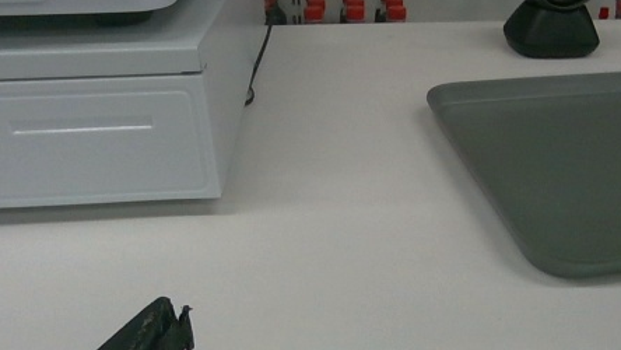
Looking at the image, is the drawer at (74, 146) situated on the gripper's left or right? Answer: Left
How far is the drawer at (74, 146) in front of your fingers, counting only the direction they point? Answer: 21.9 centimetres
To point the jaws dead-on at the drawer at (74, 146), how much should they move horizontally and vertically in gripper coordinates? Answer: Left by 17.1 centimetres and down by 7.8 centimetres
